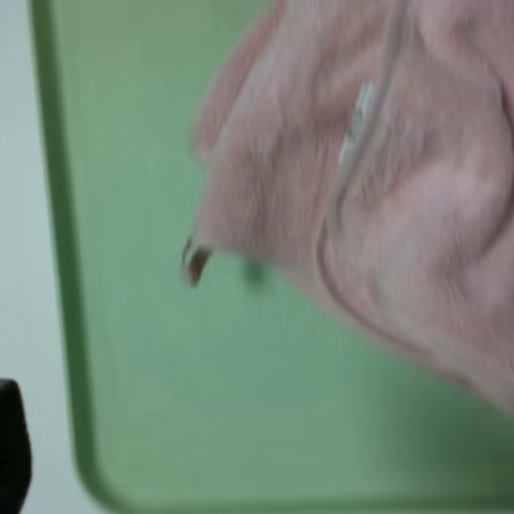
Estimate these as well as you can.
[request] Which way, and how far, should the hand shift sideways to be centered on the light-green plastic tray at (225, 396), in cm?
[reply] left: 2.4
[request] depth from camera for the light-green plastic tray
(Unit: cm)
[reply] 30.9
